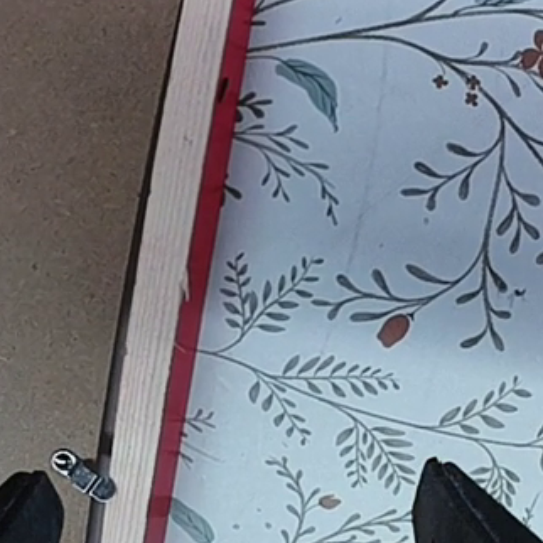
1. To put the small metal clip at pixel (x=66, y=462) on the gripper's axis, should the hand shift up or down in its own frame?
down
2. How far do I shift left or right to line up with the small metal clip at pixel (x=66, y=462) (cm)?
left: 5.3 centimetres
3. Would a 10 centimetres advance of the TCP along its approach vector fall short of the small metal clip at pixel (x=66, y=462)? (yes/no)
no
